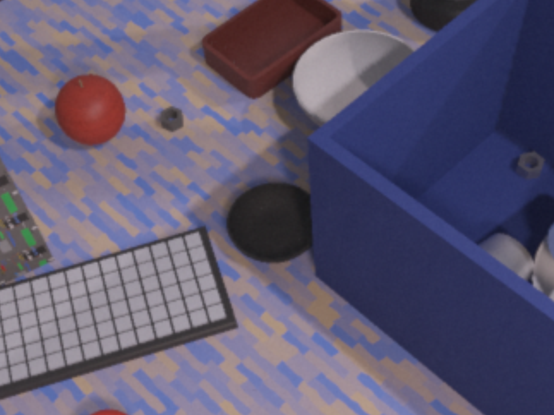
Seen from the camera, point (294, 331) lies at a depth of 88.7 centimetres.
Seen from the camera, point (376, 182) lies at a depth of 71.7 centimetres.
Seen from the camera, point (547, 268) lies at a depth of 86.9 centimetres.
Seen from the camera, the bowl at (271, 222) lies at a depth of 96.6 centimetres.
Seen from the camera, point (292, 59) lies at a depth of 108.2 centimetres.
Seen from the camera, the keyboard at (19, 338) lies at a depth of 88.5 centimetres.
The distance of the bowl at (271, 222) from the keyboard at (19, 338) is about 29.8 centimetres.
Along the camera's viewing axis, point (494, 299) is 67.6 centimetres out.
